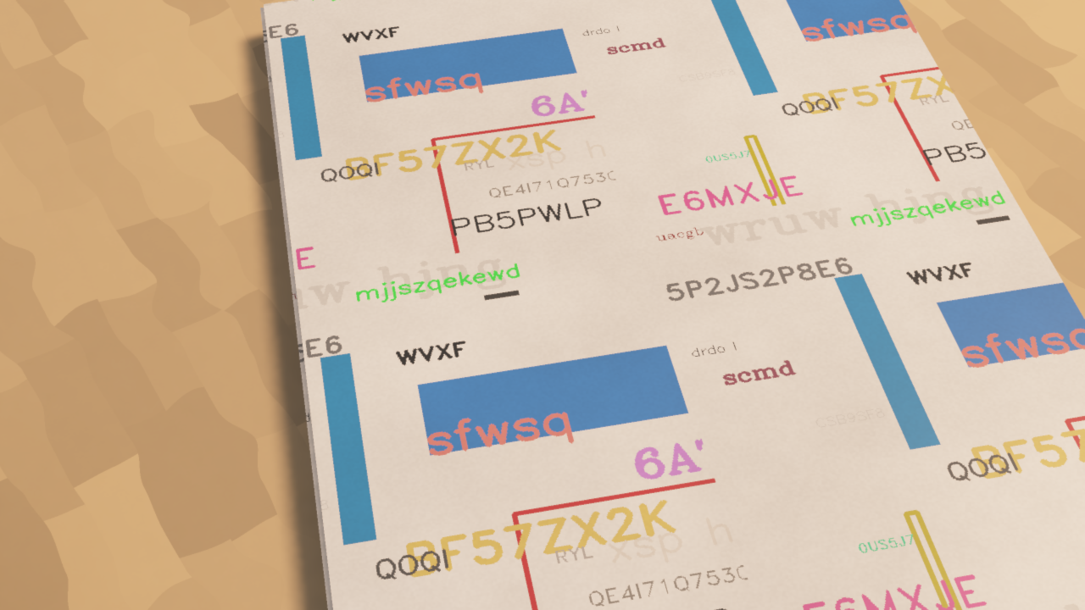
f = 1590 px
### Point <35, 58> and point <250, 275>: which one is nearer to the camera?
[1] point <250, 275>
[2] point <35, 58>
[1]

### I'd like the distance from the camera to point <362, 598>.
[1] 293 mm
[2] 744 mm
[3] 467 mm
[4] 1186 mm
[1]

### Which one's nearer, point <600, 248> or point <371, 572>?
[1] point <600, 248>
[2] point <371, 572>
[2]

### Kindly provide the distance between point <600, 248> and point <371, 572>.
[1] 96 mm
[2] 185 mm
[1]

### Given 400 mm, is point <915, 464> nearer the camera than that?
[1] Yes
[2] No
[1]

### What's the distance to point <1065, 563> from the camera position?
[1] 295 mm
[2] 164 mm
[1]

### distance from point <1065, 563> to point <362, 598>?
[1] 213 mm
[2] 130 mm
[2]

